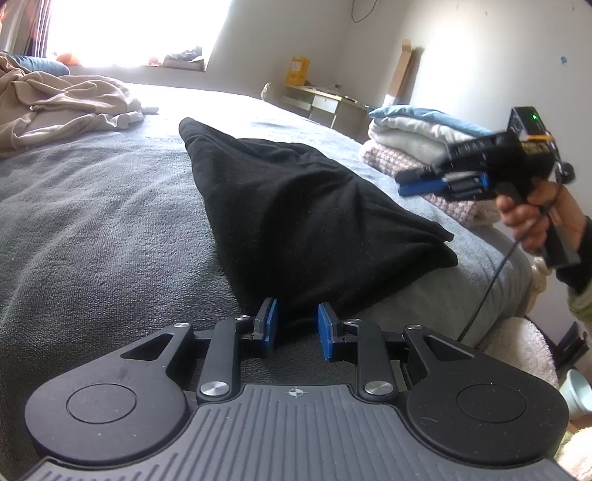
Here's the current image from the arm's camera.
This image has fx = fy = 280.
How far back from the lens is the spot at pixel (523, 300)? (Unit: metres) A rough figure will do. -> Estimated at 0.45 metres.
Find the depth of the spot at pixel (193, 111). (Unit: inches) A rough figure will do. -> The spot at pixel (193, 111) sits about 25 inches away.
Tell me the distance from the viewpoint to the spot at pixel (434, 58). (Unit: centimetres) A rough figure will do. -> Close to 151 centimetres.
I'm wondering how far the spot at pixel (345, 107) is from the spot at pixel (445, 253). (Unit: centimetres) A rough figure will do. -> About 182 centimetres apart.
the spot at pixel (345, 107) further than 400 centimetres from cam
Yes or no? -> No
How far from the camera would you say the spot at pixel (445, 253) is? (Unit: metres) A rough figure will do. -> The depth is 0.25 metres.
